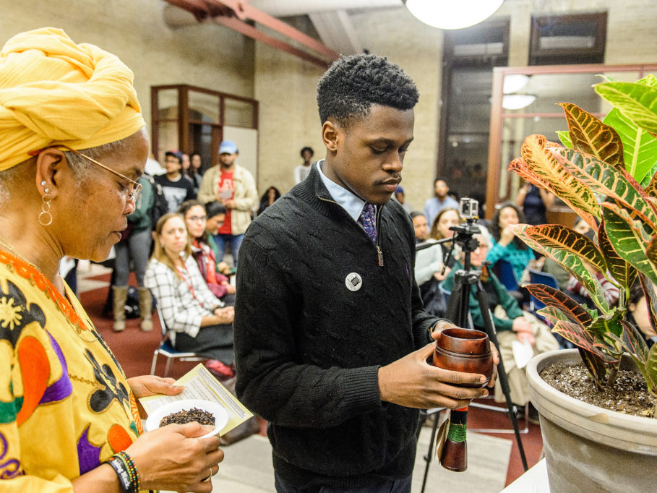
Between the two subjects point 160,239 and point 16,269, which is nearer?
point 16,269

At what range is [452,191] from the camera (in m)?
8.70

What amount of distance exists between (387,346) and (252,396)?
331 millimetres

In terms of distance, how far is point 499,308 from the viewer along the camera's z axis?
11.7 ft

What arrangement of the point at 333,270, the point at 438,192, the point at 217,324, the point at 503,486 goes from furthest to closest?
the point at 438,192
the point at 217,324
the point at 503,486
the point at 333,270

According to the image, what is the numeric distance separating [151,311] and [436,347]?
15.6ft

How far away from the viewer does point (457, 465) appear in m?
1.08

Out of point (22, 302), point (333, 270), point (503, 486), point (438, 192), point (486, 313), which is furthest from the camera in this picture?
point (438, 192)

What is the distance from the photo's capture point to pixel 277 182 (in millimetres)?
10387

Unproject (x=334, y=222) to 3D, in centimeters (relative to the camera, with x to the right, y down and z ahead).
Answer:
(1, -6, 121)

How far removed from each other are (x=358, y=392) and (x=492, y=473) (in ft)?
6.92

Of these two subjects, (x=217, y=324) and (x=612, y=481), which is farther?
(x=217, y=324)

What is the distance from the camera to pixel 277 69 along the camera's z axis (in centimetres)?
1018

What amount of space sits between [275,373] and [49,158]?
1.96ft

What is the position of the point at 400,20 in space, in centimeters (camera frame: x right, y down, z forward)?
(131, -411, 944)

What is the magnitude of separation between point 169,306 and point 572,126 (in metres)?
2.93

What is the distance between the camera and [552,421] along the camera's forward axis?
0.80m

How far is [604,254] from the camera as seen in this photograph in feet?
2.67

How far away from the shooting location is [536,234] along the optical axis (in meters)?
0.85

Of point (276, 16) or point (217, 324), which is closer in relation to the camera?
point (217, 324)

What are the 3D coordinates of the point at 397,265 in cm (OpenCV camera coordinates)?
(17, 5, 129)

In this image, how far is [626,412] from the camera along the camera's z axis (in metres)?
0.78

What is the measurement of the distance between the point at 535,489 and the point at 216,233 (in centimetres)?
468
